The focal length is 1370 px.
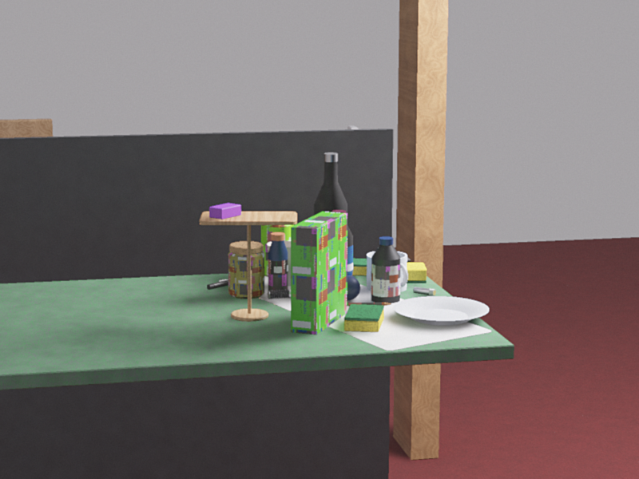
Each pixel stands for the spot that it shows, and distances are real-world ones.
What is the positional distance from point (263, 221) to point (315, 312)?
0.214 meters

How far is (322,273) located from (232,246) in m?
0.338

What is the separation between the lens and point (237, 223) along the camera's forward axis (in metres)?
2.749

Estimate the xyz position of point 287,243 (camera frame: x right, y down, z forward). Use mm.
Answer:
(-72, 8, 3144)

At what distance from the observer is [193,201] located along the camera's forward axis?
3.426m

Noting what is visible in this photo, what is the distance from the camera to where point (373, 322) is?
2.722 meters

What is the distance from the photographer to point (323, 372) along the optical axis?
3.589 m

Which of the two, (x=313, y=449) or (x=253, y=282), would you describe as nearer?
(x=253, y=282)

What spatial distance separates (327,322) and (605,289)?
4.288 meters

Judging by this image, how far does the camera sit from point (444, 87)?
168.10 inches

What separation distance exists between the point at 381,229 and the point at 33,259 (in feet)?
2.894

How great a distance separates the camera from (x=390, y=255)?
2937 mm

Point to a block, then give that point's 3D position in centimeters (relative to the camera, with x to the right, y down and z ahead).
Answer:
(224, 211), at (-19.1, -5.7, 276.9)

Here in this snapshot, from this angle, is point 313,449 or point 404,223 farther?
point 404,223

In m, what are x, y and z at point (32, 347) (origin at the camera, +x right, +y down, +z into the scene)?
(-0.547, 0.206, 2.620)

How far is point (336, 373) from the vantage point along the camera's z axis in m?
3.596

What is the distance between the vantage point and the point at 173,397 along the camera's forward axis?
11.539 feet

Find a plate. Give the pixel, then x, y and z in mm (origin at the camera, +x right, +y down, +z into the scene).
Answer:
(441,310), at (256, 148, 2884)

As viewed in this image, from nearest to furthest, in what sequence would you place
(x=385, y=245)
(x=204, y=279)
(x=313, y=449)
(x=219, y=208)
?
(x=219, y=208), (x=385, y=245), (x=204, y=279), (x=313, y=449)
